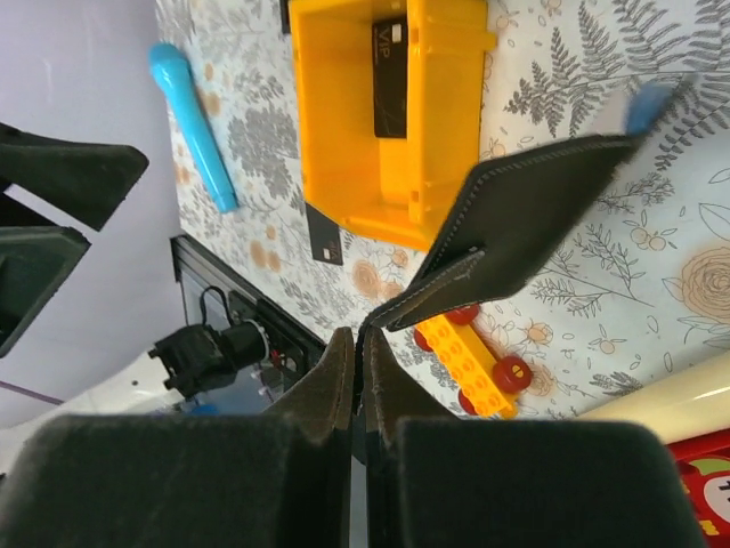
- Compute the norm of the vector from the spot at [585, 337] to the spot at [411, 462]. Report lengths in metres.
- About 0.307 m
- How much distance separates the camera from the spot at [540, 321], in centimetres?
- About 32.3 cm
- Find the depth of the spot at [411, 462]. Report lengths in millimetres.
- About 32 mm
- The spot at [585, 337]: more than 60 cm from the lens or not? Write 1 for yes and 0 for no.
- 0
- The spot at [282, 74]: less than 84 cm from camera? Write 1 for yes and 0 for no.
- 1
